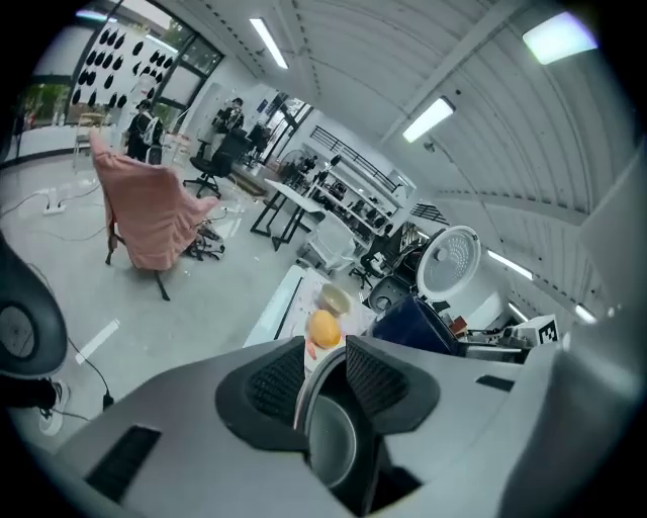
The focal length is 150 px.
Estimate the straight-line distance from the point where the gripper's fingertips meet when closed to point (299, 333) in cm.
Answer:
25.4

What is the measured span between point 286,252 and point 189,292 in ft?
4.711

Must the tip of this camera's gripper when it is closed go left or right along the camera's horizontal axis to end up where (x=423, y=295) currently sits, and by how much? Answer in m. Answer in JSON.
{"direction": "right", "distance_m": 0.322}

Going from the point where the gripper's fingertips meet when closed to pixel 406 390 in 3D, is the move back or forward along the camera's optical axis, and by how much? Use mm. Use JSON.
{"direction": "back", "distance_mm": 62}

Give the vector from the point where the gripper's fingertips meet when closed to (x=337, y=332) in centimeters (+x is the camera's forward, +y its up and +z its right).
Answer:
(22.5, -10.7, 2.6)

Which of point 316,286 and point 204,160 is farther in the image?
point 204,160

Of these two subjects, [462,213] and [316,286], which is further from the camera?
[462,213]

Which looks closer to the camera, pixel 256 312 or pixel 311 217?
pixel 256 312

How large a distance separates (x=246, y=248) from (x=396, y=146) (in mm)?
3769

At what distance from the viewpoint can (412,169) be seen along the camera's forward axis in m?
3.116

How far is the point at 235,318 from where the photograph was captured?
1006 millimetres

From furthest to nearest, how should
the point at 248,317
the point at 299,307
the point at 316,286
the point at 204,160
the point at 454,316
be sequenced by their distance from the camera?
the point at 454,316 > the point at 204,160 > the point at 248,317 > the point at 316,286 > the point at 299,307

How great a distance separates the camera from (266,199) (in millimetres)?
3376

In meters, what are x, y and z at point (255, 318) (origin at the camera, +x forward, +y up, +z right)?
(1.117, -0.438, -0.528)

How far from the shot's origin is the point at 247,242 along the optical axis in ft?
5.819

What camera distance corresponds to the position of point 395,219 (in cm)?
363.6

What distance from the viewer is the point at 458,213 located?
3136 mm

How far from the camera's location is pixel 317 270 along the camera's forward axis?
215.5cm

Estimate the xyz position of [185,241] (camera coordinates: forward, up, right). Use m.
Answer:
(0.790, 0.138, -0.879)

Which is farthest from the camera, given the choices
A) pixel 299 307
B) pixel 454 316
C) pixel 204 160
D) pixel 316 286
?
pixel 454 316

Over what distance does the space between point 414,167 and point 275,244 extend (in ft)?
12.256

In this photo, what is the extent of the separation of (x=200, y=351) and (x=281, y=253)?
1568 mm

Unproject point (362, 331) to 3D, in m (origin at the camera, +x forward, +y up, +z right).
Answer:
(0.487, -0.233, 0.136)

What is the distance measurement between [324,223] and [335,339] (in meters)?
1.653

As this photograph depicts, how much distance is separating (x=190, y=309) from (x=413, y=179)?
462.8cm

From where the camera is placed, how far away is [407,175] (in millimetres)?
3210

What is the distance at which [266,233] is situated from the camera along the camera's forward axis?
215.5cm
